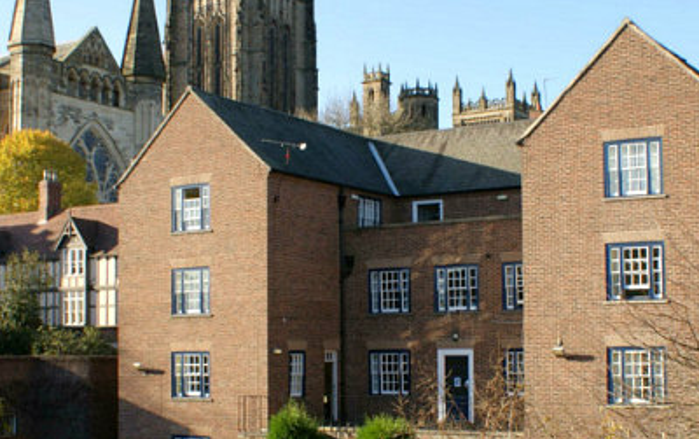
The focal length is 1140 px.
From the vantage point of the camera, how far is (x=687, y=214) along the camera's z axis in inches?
1055

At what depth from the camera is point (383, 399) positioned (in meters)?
34.0

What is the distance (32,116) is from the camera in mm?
72767

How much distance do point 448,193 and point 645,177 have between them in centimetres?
997

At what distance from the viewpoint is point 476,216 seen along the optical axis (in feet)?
119

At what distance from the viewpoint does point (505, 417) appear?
27691 mm

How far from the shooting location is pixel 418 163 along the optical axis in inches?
1510

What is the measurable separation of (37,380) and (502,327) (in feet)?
50.2

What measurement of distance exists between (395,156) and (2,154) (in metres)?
31.6

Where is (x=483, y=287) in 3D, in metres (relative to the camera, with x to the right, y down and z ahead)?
(3.78, 1.94, 32.71)

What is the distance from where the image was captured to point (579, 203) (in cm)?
2805

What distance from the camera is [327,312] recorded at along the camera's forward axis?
3422 cm

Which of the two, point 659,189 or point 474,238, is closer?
point 659,189

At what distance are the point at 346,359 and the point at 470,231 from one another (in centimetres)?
549

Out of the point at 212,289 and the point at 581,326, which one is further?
the point at 212,289

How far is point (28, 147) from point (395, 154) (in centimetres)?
3056

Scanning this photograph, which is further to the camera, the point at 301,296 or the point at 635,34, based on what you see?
the point at 301,296

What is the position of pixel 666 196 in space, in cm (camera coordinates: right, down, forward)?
(733, -52, 2714)

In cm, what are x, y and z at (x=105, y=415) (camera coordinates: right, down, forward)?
(-790, 635, 3638)

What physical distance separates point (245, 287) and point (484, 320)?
6.84m

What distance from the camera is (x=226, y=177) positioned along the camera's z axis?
3273cm
